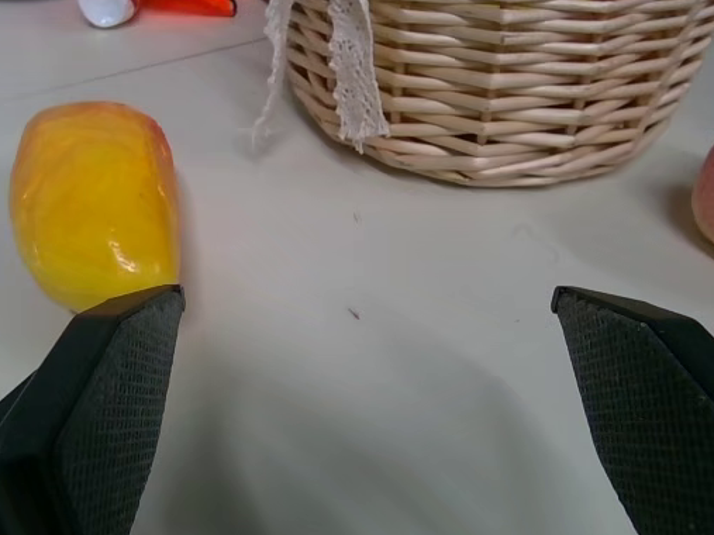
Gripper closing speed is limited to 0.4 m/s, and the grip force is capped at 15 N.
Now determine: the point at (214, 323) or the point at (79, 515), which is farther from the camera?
The point at (214, 323)

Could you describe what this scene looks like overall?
A robot gripper with two dark, textured fingers is open above a pale tabletop. A shiny yellow-orange object that looks like a fake fruit sits on the left, and a woven wicker basket with a white lace ribbon stands at the back. Parts of a few other objects show at the edges, including something orange and white at the top left and something pinkish on the right.

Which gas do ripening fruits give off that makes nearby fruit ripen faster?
Ethylene

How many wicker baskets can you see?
One

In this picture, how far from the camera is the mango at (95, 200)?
About 151 mm

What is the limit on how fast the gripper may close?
0.4 m/s

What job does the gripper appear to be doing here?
Probably picking up toy fruit

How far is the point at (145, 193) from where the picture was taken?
About 159 mm

